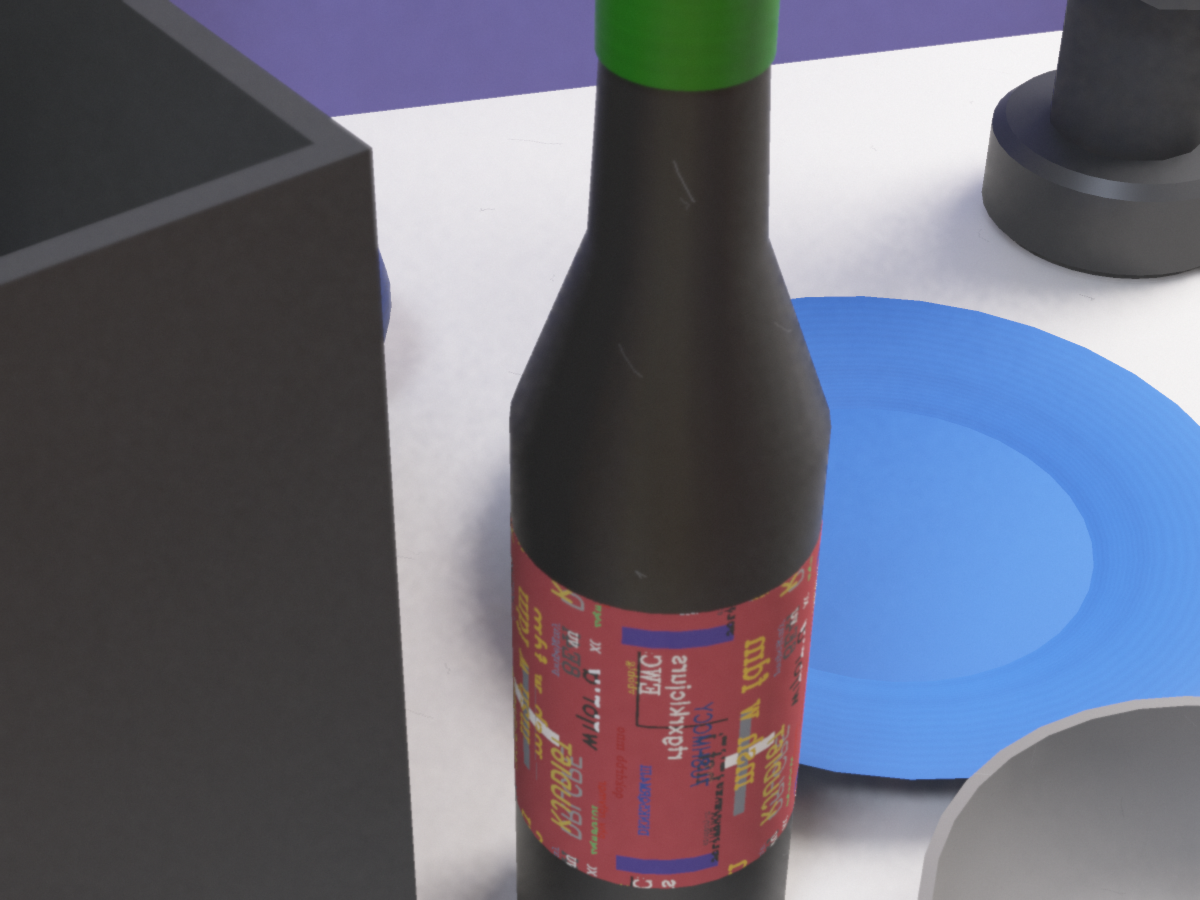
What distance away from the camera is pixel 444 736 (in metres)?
0.530

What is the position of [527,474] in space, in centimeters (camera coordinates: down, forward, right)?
(0.4, 39.5, -1.3)

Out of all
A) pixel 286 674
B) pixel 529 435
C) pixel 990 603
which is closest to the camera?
pixel 286 674

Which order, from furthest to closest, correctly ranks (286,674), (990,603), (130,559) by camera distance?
(990,603) → (286,674) → (130,559)

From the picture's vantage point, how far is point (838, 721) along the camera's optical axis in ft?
1.705

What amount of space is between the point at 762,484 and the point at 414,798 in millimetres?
167

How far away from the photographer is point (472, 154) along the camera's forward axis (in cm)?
75.0

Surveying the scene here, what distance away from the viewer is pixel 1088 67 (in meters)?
0.674

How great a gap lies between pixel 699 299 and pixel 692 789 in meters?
0.107

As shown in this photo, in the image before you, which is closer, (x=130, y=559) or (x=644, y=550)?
(x=130, y=559)

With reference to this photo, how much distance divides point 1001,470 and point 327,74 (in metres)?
0.391

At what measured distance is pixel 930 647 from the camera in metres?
0.552

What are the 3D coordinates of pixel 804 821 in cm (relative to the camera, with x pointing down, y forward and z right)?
(8.7, 51.0, 4.8)

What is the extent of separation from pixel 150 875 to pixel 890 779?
0.691 ft

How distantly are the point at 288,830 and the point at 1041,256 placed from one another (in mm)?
392

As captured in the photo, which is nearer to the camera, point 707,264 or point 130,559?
point 130,559

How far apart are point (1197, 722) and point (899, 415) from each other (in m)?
0.159

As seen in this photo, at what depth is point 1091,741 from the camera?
492 mm

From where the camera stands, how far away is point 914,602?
56.5 cm

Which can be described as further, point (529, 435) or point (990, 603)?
point (990, 603)

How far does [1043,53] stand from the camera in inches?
32.03

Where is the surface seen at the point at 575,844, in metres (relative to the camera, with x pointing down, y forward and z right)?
(0.080, 0.441, -0.005)

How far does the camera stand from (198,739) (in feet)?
1.180
